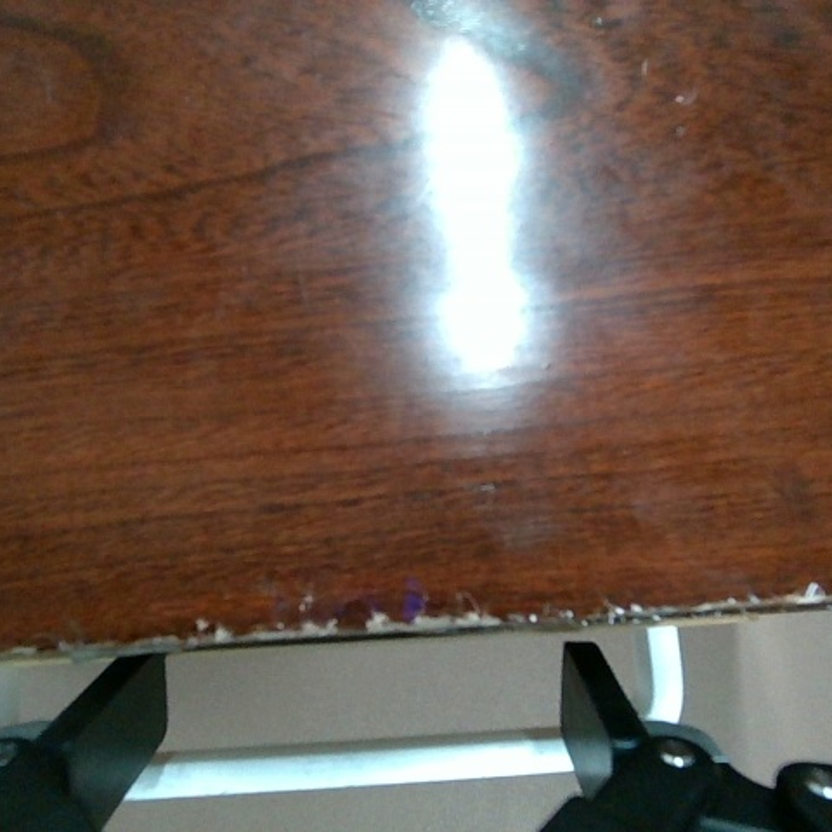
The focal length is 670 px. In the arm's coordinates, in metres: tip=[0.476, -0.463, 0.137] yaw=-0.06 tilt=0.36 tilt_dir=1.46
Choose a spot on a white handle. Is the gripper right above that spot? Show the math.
White handle: at (368, 765)
Spot straight below the gripper: (381, 645)
Error right in the image ≈ 0.001 m
Error up in the image ≈ -0.018 m
Image right, in the arm's axes = (cos(yaw), sin(yaw)) = (cos(-0.06), sin(-0.06)) = (0.998, -0.060)
Image up, in the arm's axes = (-sin(yaw), cos(yaw)) = (0.060, 0.998)
Move = error right · image right + error up · image up = 0.001 · (0.998, -0.060) + (-0.018) · (0.060, 0.998) = (0.000, -0.018) m
Target = tip + move = (0.476, -0.463) + (0.000, -0.018) = (0.476, -0.481) m
Length of the move = √(0.000² + (-0.018)²) = 0.018 m
Lined up (within 0.02 m)? 0.018 < 0.02, so yes
